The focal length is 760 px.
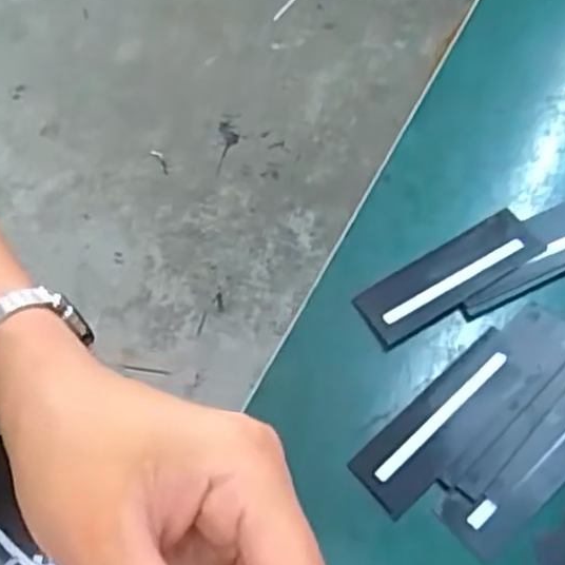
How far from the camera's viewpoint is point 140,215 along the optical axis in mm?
1286

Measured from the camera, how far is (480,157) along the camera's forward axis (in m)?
0.405

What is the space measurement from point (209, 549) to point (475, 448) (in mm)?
152

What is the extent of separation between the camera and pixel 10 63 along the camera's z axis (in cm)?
145.0

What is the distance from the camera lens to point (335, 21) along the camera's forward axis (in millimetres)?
1435

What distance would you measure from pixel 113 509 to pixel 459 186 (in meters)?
0.263

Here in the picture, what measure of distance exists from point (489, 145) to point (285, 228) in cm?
84.0

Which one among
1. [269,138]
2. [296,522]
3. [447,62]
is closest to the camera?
[296,522]

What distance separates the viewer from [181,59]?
4.639 feet

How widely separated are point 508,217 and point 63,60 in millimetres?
1228

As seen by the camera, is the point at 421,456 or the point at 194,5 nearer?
the point at 421,456

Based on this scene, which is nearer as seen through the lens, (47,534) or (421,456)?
(47,534)

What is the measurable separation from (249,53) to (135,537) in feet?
4.340

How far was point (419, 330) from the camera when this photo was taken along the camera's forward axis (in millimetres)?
359

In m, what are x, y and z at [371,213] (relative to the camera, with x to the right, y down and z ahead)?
(0.045, -0.035, 0.388)

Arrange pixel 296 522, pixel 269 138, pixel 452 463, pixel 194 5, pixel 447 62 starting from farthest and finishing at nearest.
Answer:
pixel 194 5 → pixel 269 138 → pixel 447 62 → pixel 452 463 → pixel 296 522

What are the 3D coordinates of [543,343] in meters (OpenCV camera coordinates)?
(0.119, 0.028, 0.353)

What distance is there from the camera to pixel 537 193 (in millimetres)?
390

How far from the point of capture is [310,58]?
54.96 inches

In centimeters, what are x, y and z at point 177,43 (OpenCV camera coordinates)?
(-20.0, -45.4, 143.2)

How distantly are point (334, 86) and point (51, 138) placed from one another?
1.734 feet

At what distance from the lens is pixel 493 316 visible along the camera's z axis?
1.186ft

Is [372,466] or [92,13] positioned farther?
[92,13]
